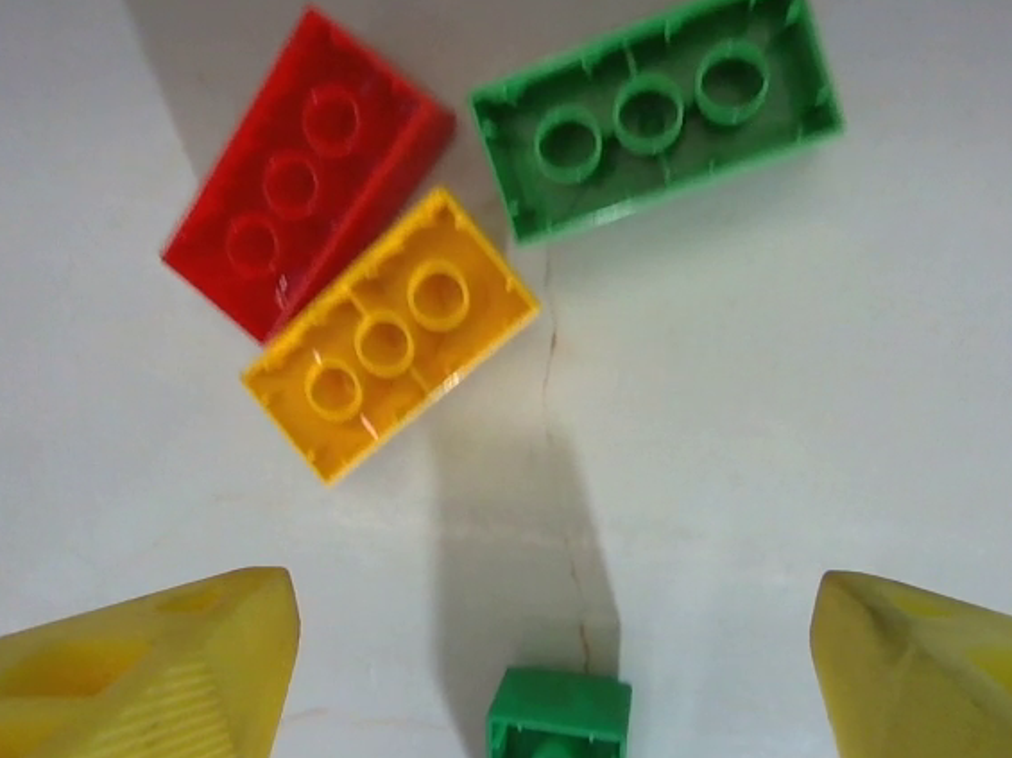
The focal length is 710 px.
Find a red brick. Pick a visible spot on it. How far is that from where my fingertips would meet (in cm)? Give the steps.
Where the fingertips would meet: at (556, 604), depth ≈ 9.4 cm
Red brick: at (308, 192), depth ≈ 14.8 cm
Ahead = object depth - fingertip depth = 14.8 - 9.4 = 5.4 cm
Right of the fingertips ≈ -5.1 cm
Down from the fingertips ≈ -6.7 cm
Total distance = sqrt(ahead^2 + right^2 + down^2) = sqrt(5.4^2 + (-5.1)^2 + (-6.7)^2) = 10.0 cm
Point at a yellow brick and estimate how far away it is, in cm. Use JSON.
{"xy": [389, 332], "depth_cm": 15.0}
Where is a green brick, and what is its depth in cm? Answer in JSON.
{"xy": [654, 103], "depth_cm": 13.3}
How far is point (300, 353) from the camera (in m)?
0.155
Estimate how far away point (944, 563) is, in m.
0.155
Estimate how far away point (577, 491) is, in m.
0.168
